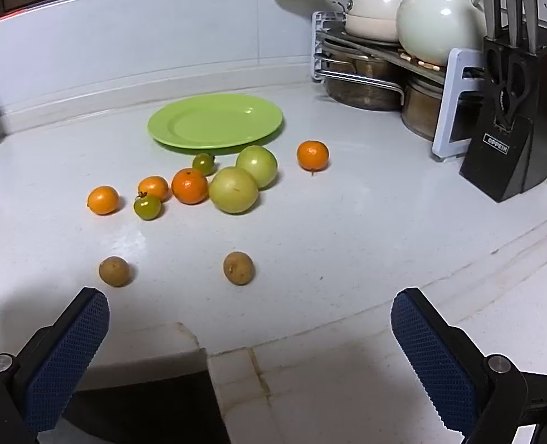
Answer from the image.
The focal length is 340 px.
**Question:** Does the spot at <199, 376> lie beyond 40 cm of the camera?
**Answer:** Nope.

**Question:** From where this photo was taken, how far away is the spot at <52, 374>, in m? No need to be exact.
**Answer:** Close to 0.07 m.

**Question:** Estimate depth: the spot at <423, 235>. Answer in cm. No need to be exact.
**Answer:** Roughly 35 cm from the viewpoint.

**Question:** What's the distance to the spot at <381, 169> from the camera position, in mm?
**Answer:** That's 449 mm.

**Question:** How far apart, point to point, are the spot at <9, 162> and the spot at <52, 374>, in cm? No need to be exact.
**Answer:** About 58 cm.

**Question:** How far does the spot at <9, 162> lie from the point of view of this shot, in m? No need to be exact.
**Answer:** Roughly 0.47 m.

